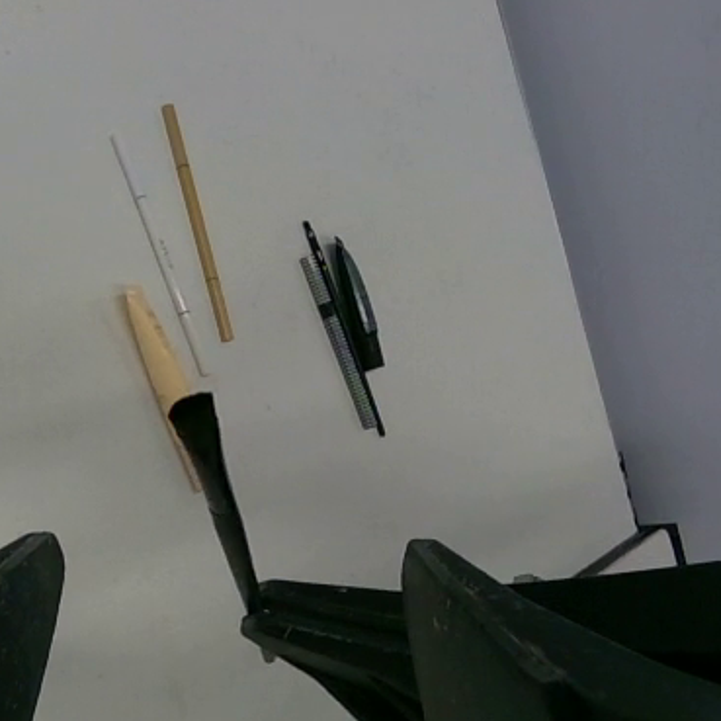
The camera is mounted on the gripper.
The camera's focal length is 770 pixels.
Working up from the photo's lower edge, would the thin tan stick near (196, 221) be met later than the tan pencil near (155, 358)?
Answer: yes
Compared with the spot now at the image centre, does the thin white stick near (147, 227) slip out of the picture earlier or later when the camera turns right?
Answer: earlier
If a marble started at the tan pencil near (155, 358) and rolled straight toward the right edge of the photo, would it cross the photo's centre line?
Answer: yes
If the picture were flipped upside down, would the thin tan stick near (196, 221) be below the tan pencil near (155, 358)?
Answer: yes
